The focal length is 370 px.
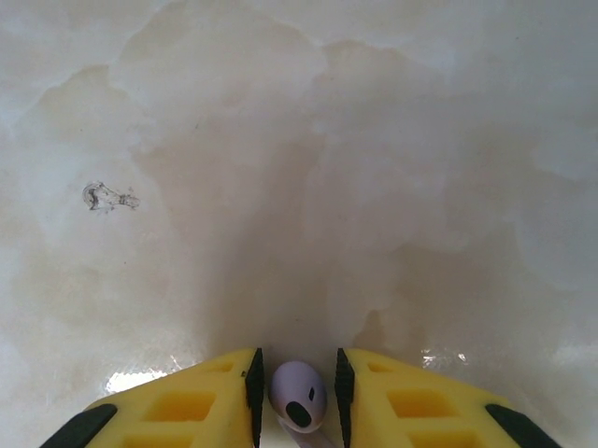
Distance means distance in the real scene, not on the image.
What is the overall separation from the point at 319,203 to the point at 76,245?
62 mm

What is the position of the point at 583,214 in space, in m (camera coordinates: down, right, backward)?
(-0.003, 0.066, -0.085)

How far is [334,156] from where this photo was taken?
0.086 m

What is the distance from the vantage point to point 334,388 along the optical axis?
0.093 metres

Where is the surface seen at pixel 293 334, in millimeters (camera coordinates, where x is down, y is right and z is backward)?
(27, -1, -92)

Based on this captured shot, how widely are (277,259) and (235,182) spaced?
2.1cm

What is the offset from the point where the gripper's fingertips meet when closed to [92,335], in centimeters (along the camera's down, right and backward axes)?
(-0.7, -5.4, -0.1)

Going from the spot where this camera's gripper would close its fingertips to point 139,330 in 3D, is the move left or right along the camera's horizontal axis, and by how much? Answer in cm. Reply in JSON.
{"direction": "left", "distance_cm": 4.1}

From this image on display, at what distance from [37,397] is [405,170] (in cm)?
11.2

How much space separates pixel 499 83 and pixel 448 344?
0.205 ft

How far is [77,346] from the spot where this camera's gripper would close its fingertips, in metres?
0.059

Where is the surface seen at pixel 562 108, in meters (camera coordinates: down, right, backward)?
(-0.027, 0.060, -0.082)

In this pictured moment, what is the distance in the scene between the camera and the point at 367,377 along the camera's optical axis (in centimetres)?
7.3

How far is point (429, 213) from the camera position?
0.086m

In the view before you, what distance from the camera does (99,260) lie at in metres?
0.092

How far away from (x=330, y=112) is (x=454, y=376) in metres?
0.071

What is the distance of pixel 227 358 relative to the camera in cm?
8.3

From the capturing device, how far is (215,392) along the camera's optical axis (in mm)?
69

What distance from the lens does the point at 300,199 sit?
0.088m

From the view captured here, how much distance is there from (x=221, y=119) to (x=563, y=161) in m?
0.080

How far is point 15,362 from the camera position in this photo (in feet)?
0.316
